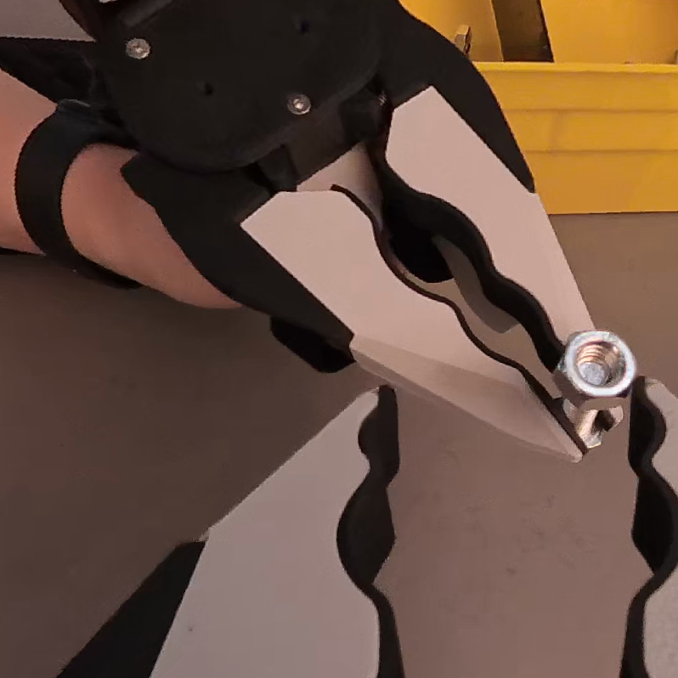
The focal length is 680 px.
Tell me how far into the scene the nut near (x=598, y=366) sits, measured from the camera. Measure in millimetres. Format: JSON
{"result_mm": 148}
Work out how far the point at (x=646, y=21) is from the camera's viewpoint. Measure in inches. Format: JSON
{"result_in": 17.9}
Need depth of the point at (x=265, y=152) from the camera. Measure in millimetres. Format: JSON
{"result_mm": 193}
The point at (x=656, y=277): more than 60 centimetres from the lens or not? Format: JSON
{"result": false}
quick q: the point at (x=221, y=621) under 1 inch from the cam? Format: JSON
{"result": false}
